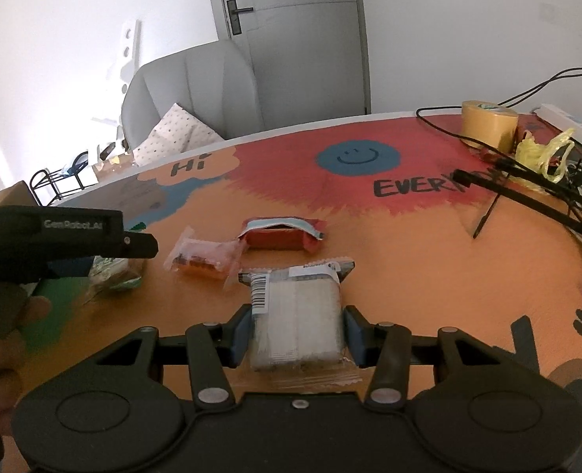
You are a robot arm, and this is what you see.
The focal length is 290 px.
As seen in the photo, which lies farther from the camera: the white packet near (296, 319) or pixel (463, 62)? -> pixel (463, 62)
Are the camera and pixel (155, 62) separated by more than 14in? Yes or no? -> yes
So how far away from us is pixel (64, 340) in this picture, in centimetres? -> 17.8
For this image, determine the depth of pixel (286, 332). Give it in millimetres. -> 120
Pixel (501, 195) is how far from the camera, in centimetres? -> 22.8
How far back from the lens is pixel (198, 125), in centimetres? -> 86.1
